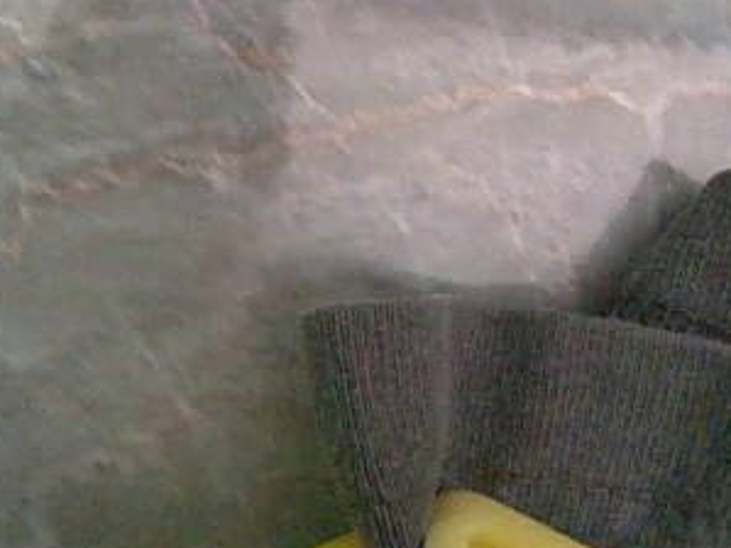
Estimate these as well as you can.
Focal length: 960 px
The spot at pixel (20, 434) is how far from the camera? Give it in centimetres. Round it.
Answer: approx. 9 cm
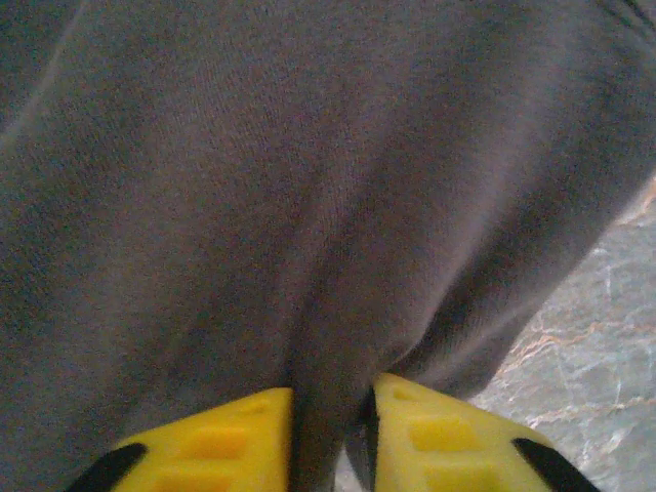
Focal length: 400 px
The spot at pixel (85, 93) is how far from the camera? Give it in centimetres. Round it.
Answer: approx. 9 cm
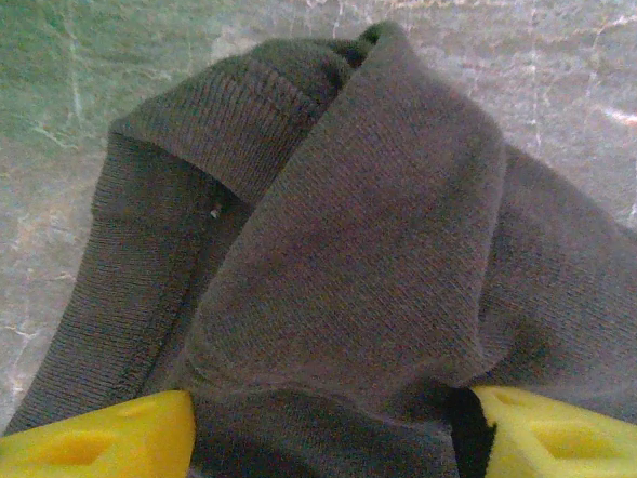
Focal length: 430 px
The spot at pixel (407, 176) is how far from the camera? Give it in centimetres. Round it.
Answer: approx. 8 cm
